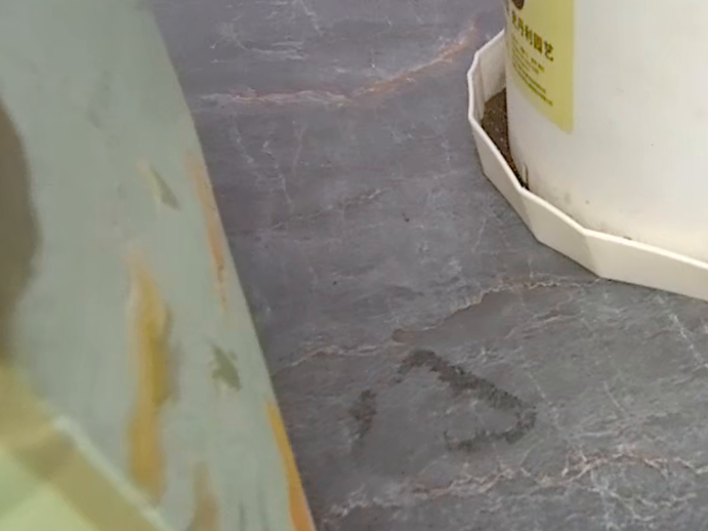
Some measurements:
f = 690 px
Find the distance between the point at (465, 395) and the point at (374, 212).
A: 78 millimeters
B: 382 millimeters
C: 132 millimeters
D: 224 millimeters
A
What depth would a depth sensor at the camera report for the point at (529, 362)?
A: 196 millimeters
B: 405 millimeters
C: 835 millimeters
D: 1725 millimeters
A
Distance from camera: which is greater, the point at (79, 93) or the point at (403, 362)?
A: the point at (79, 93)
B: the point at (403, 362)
B
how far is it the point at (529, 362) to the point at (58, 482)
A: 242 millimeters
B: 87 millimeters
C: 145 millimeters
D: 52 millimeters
C
